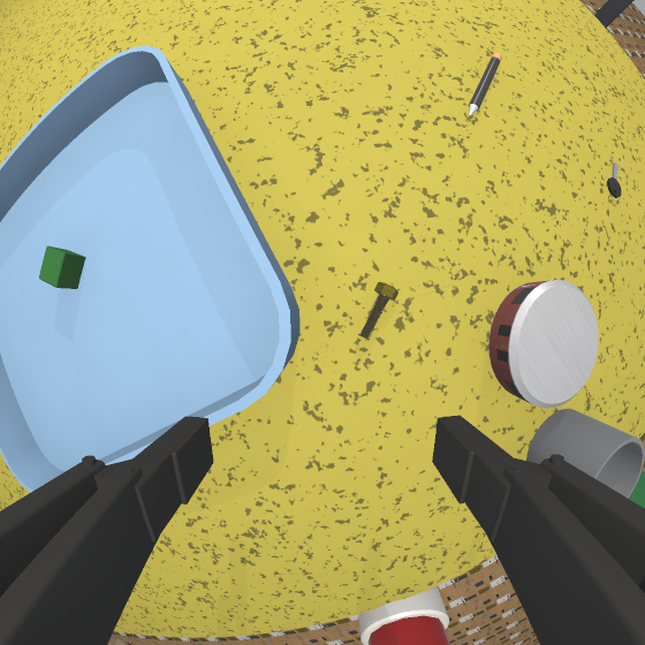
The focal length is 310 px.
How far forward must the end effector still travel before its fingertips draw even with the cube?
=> roughly 5.7 cm
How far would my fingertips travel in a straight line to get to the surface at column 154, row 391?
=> roughly 14.3 cm
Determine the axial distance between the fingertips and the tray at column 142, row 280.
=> roughly 8.1 cm
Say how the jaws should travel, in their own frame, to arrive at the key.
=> right: 27.3 cm, up: 17.4 cm, forward: 7.6 cm
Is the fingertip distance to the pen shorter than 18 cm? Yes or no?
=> no
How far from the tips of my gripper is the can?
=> roughly 14.7 cm
